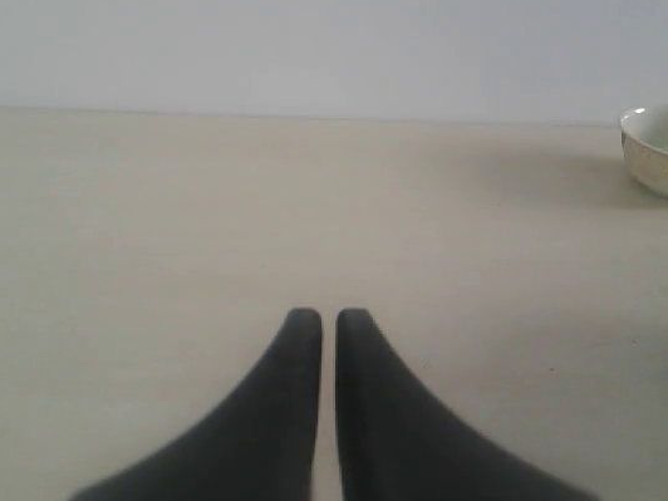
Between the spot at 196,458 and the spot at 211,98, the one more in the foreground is the spot at 196,458.
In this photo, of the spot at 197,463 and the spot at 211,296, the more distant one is the spot at 211,296.
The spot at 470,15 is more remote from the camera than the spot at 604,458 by 28 cm.
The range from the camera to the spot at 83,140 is 64 cm.
